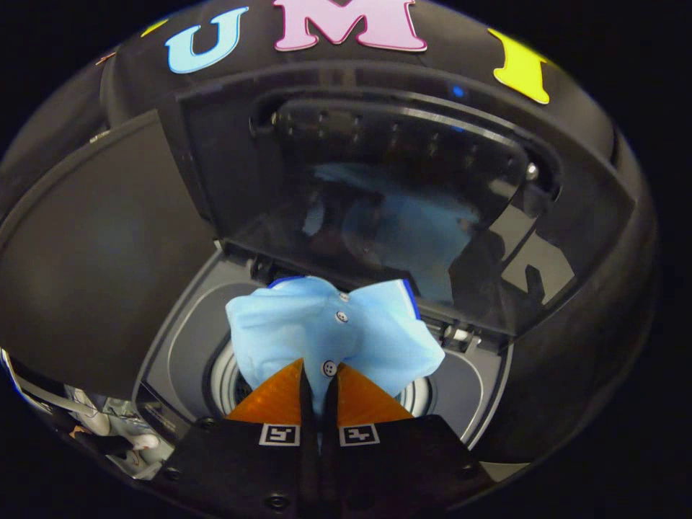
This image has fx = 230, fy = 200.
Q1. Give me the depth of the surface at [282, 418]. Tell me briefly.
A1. About 7.1 cm from the camera.

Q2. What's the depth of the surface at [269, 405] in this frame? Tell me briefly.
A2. The surface at [269, 405] sits about 8.1 cm away.

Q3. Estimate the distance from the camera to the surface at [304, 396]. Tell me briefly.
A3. Depth: 9.2 cm.

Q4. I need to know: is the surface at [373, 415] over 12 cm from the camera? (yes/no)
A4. no

